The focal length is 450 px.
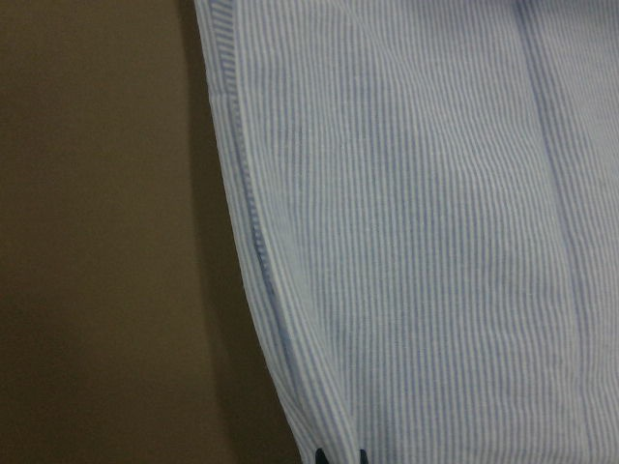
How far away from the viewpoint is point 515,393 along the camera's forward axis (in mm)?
160

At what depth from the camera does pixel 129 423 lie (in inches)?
5.88

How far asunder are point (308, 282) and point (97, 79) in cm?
10.5

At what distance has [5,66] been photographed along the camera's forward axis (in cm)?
15.6

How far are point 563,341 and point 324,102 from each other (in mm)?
125

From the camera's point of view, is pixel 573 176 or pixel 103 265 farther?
pixel 573 176

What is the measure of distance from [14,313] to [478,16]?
0.211m

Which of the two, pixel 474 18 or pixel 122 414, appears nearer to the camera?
pixel 122 414

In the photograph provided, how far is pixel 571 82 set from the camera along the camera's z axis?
19.2cm

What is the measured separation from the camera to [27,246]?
0.150 metres

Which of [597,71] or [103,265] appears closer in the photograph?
[103,265]

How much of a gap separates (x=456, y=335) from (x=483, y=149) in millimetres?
73

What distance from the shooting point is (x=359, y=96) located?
170 millimetres

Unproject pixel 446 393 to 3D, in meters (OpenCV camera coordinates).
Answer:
(0.048, 0.056, 0.158)

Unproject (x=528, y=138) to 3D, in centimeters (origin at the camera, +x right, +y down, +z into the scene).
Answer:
(9.0, -3.9, 18.4)

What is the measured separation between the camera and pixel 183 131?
16.6 cm

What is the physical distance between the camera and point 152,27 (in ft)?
0.555

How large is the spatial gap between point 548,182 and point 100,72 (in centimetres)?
17.7

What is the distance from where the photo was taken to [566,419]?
16.4 cm

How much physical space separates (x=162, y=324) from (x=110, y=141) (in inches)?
2.66

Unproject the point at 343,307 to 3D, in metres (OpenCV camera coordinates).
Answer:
(0.012, 0.026, 0.158)
